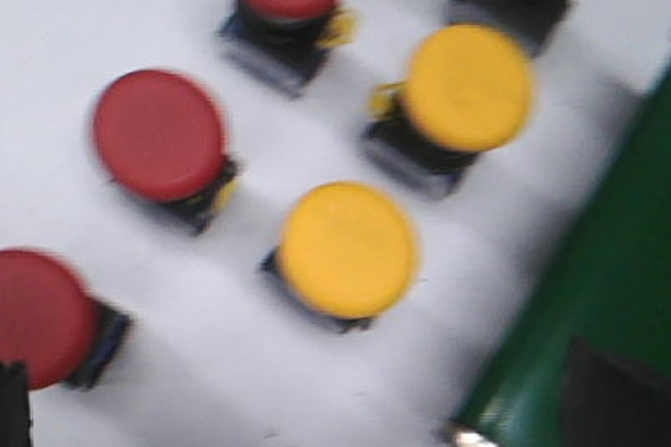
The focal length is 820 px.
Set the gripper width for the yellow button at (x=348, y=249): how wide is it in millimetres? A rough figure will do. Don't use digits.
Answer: thirty-seven millimetres
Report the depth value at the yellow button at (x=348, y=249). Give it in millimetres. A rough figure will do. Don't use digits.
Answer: two hundred twenty-four millimetres
